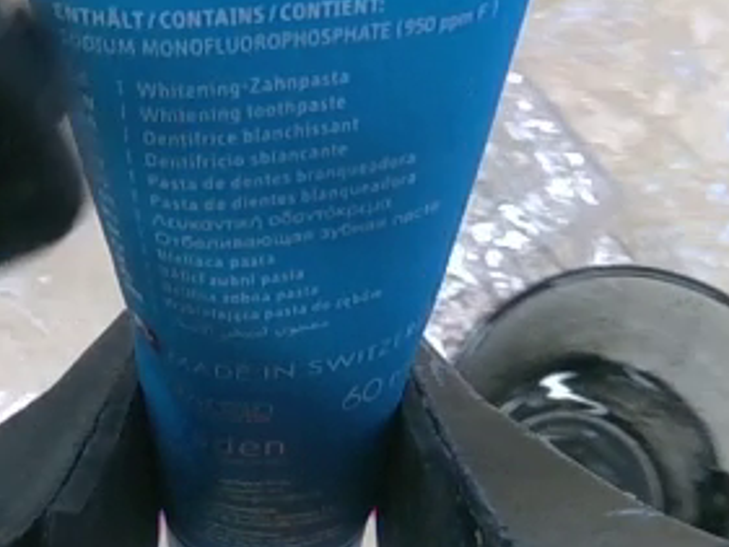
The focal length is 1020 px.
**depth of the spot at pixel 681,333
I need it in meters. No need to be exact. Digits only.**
0.24

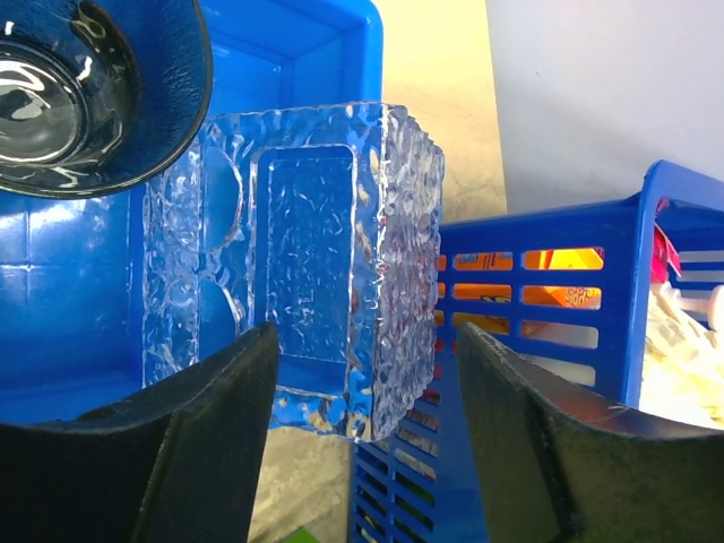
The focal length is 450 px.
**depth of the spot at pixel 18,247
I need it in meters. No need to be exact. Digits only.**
0.19

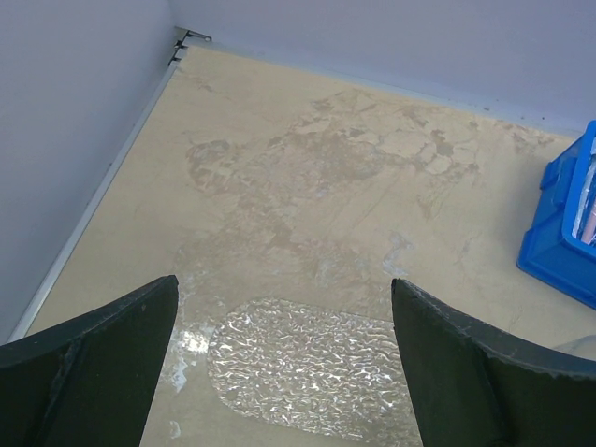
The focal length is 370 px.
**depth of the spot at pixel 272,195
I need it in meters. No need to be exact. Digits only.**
0.45

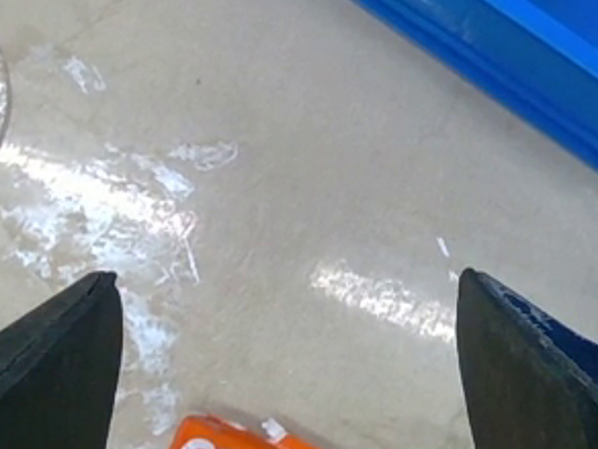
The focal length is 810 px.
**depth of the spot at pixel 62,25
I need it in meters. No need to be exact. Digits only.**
0.40

